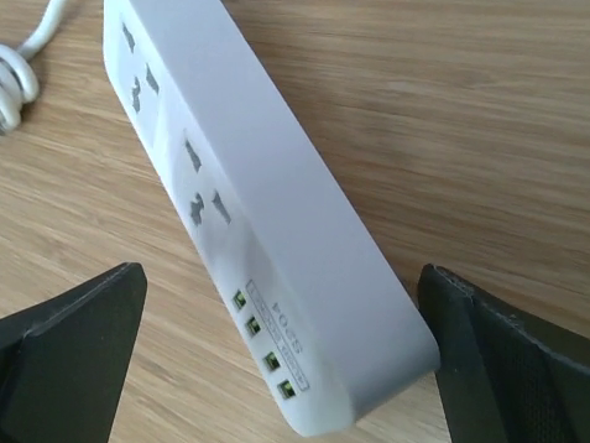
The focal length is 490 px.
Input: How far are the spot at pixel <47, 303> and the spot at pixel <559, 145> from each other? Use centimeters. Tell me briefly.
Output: Around 13.8 cm.
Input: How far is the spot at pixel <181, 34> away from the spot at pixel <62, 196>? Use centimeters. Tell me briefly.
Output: Roughly 14.1 cm.
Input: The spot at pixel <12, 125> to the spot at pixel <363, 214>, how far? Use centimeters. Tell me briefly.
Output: Straight line: 19.6 cm.
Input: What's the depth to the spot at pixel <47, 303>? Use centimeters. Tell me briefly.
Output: It's about 10.7 cm away.
